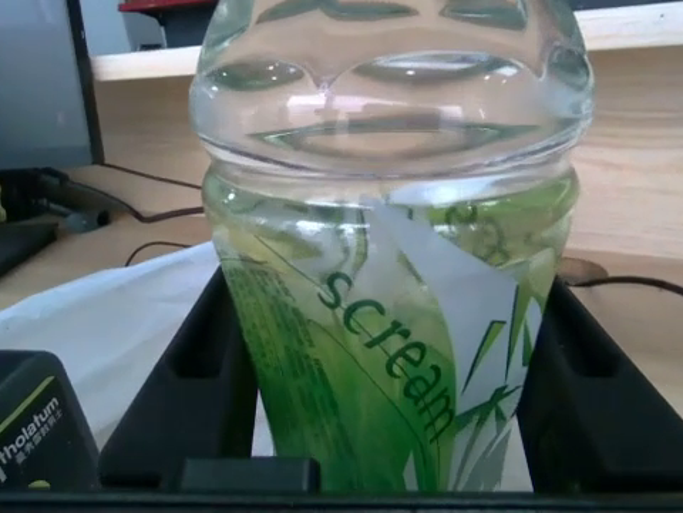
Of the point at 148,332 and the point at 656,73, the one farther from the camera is the point at 656,73.
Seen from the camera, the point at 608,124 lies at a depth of 13.5 inches.
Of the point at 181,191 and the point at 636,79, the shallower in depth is the point at 636,79.
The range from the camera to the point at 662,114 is 12.9 inches.
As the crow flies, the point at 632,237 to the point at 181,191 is 17.0 inches.
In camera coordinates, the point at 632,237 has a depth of 14.6 inches.
